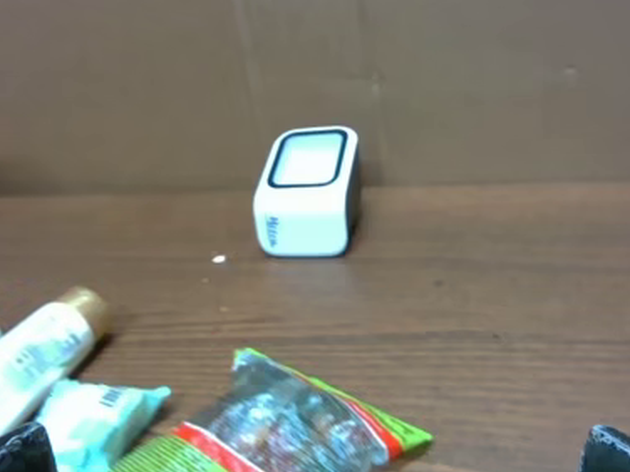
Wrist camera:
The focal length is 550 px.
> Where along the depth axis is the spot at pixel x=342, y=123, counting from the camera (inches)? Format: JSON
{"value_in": 24.5}
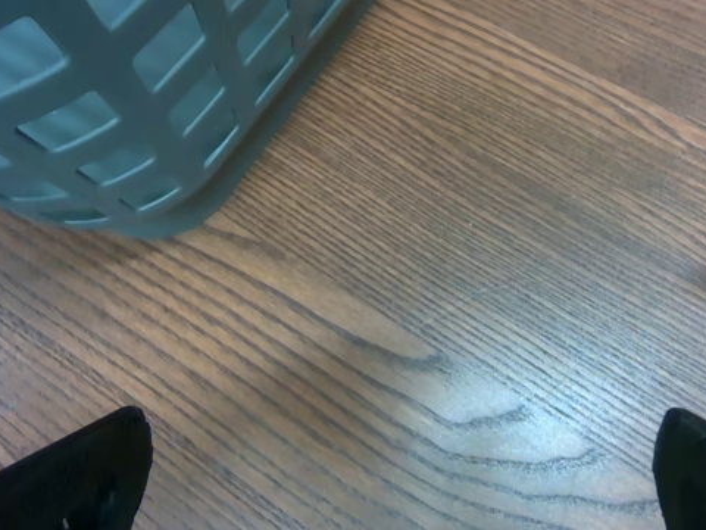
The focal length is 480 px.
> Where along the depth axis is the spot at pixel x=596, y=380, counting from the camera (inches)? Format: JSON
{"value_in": 7.2}
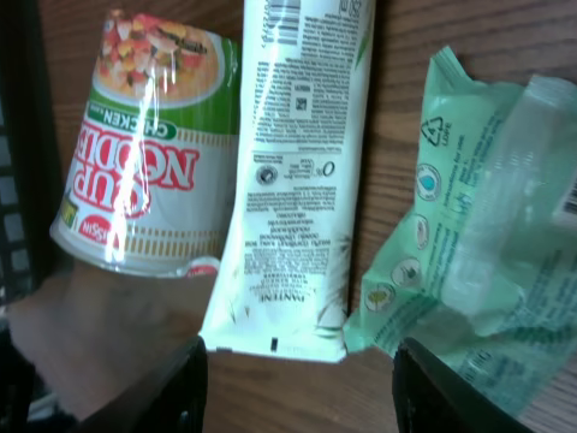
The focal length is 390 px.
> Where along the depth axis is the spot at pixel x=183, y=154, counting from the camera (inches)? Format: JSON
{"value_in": 6.7}
